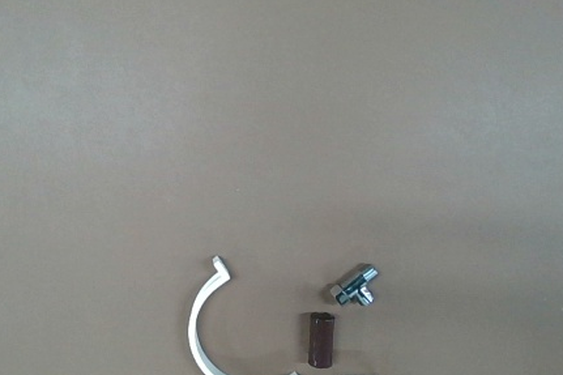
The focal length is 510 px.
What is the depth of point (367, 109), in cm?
58.7
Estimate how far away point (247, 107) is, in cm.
58.4
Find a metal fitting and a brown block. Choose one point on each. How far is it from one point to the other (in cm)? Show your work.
Metal fitting: at (354, 285), depth ≈ 59.4 cm
Brown block: at (319, 341), depth ≈ 59.8 cm
Gap across the image ≈ 7.8 cm
Depth gap = 59.8 − 59.4 = 0.4 cm
Distance = √(gap across the image² + depth gap²) = √(7.8² + 0.4²) = 7.8 cm
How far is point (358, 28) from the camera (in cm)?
57.4
